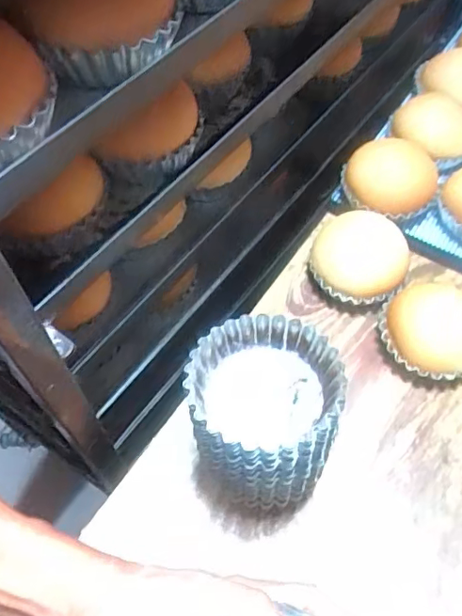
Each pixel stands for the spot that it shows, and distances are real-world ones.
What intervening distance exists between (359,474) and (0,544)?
293 mm

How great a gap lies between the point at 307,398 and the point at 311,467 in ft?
0.339

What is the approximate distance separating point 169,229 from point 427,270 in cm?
27.7

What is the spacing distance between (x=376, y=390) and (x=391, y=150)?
0.257m

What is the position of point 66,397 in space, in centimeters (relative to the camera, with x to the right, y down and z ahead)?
(-11.4, 6.2, 36.9)

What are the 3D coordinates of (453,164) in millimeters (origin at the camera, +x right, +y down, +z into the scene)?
(243, -157, 580)

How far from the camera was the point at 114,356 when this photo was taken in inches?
20.61

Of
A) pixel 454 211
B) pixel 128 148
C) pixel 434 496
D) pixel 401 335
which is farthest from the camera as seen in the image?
pixel 454 211

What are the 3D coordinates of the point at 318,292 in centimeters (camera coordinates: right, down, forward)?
(9.0, -1.5, 54.4)

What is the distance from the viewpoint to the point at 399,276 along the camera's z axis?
20.01 inches

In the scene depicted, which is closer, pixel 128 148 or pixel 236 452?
pixel 236 452

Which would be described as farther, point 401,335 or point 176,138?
point 401,335

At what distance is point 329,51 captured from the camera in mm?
492

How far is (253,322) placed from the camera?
14.54 inches

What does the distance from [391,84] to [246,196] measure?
388mm

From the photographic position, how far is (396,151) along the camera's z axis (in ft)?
1.850

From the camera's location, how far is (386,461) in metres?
0.455

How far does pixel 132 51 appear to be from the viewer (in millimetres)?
302

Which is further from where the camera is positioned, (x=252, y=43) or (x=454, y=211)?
(x=454, y=211)

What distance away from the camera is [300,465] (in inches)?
13.16

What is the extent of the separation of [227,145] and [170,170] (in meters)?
0.060

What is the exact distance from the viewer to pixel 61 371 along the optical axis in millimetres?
342

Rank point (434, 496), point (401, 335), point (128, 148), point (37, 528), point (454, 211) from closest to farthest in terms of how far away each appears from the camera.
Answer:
point (37, 528) < point (128, 148) < point (434, 496) < point (401, 335) < point (454, 211)
